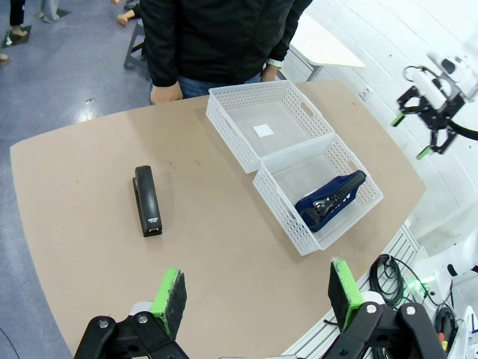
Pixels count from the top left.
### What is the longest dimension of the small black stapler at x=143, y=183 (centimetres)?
Measured end to end, the small black stapler at x=143, y=183 is approximately 11.9 cm.

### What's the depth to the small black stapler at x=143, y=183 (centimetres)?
Along the camera's viewing axis, the small black stapler at x=143, y=183 is 42.8 cm out.

